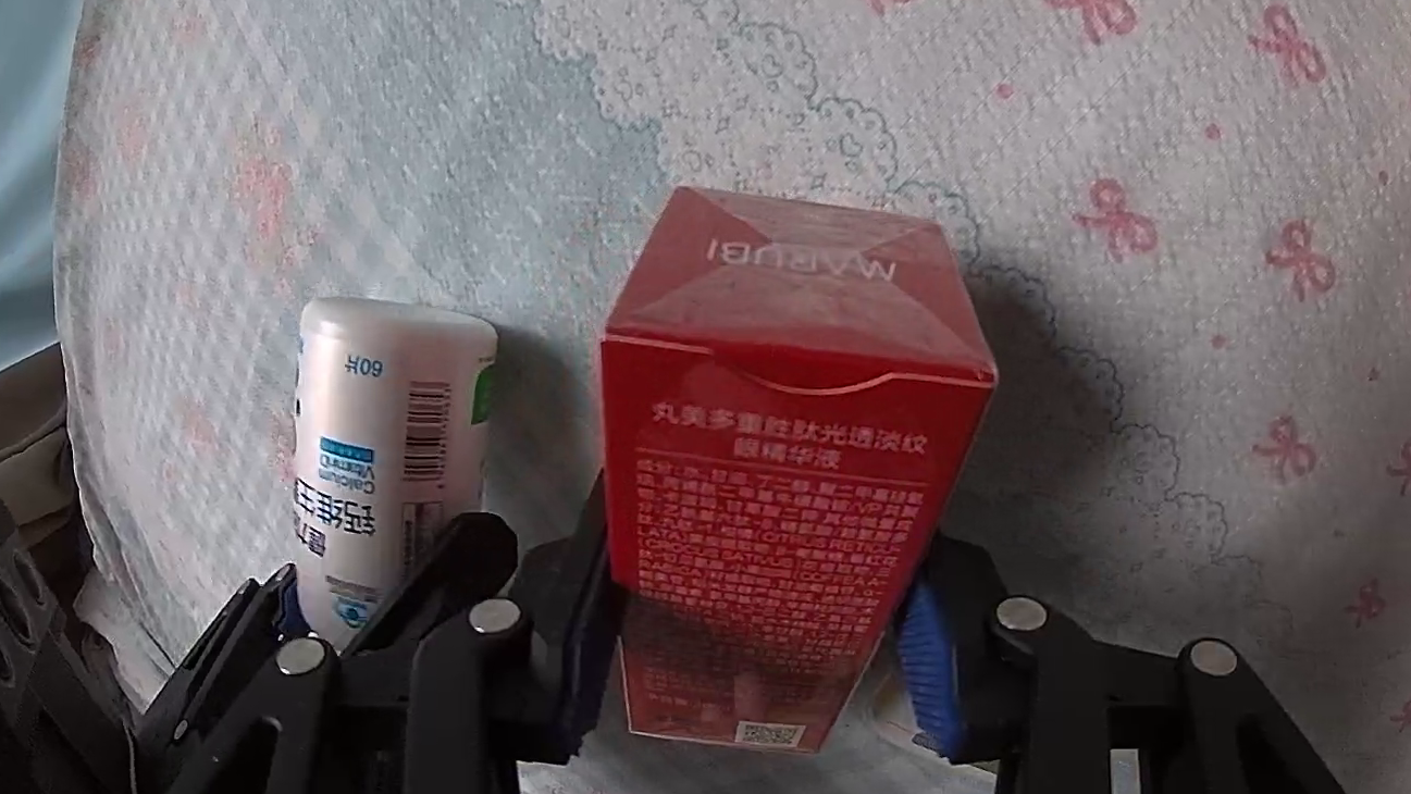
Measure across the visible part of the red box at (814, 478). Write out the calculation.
Actual size: about 4.1 cm
Endpoints: (605, 453), (946, 494)
Size in the image = sqrt((946 - 605)^2 + (494 - 453)^2) = 343 px
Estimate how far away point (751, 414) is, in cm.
7.2
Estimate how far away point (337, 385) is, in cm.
12.1
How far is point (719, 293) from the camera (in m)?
0.08
